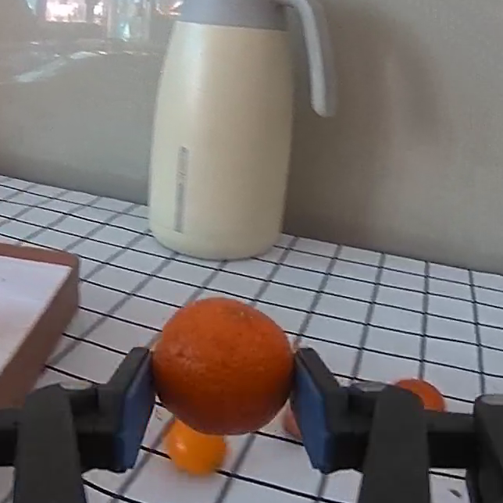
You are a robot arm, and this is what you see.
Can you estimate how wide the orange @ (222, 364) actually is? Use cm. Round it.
3 cm

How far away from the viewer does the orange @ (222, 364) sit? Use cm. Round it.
13 cm

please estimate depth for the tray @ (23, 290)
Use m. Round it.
0.44 m

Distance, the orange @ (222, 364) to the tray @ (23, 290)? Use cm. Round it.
35 cm

